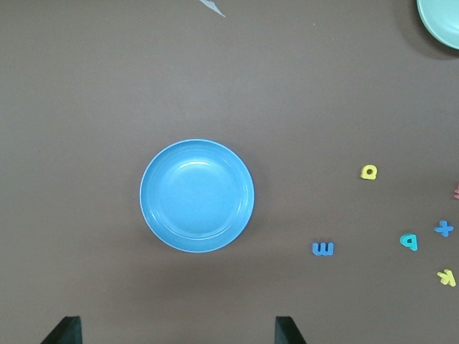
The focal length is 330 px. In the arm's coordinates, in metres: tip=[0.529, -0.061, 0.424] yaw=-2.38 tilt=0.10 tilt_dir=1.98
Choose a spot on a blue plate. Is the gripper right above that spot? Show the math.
Blue plate: at (196, 183)
Spot straight below the gripper: (202, 191)
Error right in the image: about -0.011 m
Error up in the image: about 0.015 m
Image right, in the arm's axes = (cos(yaw), sin(yaw)) = (cos(-2.38), sin(-2.38)) = (-0.724, -0.690)
Image up, in the arm's axes = (-sin(yaw), cos(yaw)) = (0.690, -0.724)
Move = error right * image right + error up * image up = -0.011 * (-0.724, -0.690) + 0.015 * (0.690, -0.724) = (0.018, -0.003) m
New position = tip + move = (0.529, -0.061) + (0.018, -0.003) = (0.547, -0.064) m
Distance to move = sqrt(0.018^2 + (-0.003)^2) = 0.018 m
Lined up (within 0.02 m)? 0.018 < 0.02, so yes
